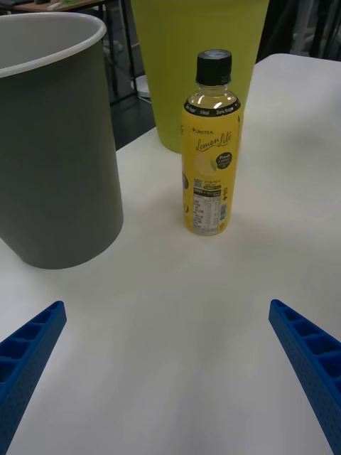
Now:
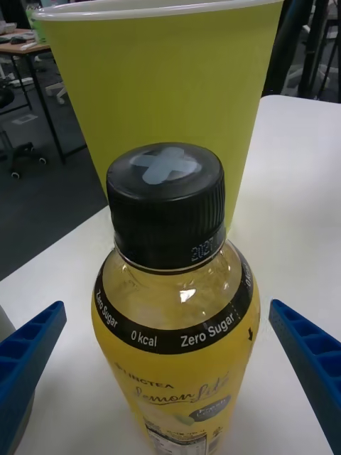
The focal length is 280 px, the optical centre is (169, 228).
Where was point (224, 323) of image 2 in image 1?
[230, 108]
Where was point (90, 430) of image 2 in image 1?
[157, 226]
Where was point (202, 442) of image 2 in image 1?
[218, 198]
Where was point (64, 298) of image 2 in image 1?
[131, 176]
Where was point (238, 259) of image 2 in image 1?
[235, 95]
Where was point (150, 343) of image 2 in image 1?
[207, 113]
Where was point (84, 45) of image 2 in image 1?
[162, 12]
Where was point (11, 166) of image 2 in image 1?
hidden
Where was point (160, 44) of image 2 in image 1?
[202, 12]
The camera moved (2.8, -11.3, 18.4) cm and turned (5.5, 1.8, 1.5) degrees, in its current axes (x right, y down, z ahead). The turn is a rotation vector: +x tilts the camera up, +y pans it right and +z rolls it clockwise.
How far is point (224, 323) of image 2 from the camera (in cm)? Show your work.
In image 1: (230, 108)
Lens distortion: small
Corrected for the turn = (230, 108) rotated by (-5.5, -1.8, -1.5) degrees = (216, 138)
Shift in y = 138 − 323 = -185 px
Pixels from centre = 138 − 228 = -90 px
Depth = (focal length × move down − pixels from centre × move ahead) ÷ shift = (280 × (-11.3) − (-90) × 18.4) ÷ (-185) = (-3164 − (-1656)) ÷ (-185) = -1508 ÷ (-185) = 8.2 cm
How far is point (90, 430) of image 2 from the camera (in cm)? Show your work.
In image 1: (157, 226)
Lens distortion: small
Corrected for the turn = (157, 226) rotated by (-5.5, -1.8, -1.5) degrees = (148, 253)
Shift in y = 253 − 430 = -177 px
Pixels from centre = 253 − 228 = 25 px
Depth = (focal length × move down − pixels from centre × move ahead) ÷ shift = (280 × (-11.3) − 25 × 18.4) ÷ (-177) = (-3164 − 460) ÷ (-177) = -3624 ÷ (-177) = 20.5 cm
